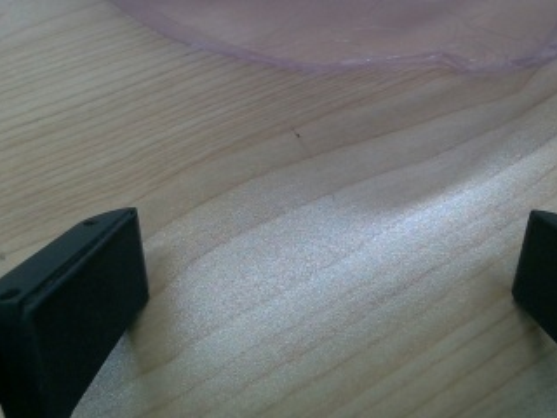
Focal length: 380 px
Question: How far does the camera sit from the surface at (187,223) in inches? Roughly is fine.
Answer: 4 inches from the camera.

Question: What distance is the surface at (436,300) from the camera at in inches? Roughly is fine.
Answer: About 4 inches.

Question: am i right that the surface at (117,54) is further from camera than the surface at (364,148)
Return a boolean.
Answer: True

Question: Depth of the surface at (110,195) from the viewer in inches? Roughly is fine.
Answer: Estimated at 5 inches.

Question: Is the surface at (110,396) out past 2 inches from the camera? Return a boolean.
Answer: True

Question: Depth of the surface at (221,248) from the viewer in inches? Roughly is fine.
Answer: It's roughly 4 inches from the lens.

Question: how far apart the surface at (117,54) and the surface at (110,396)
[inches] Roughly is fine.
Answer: approx 4 inches

